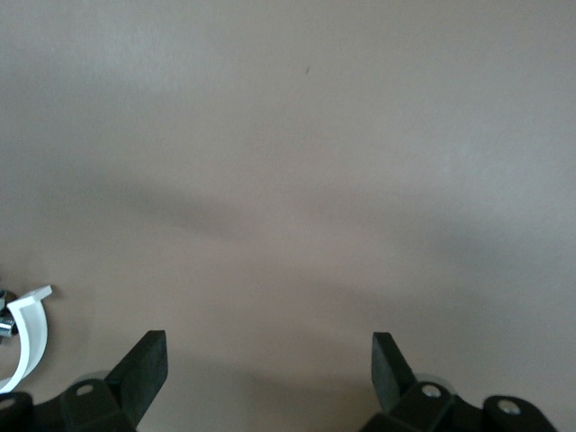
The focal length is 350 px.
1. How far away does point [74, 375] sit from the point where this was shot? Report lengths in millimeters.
roughly 350mm
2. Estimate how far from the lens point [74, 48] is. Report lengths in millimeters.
roughly 274mm
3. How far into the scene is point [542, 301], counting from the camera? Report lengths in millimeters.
roughly 336mm
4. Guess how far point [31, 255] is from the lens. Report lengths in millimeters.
roughly 317mm
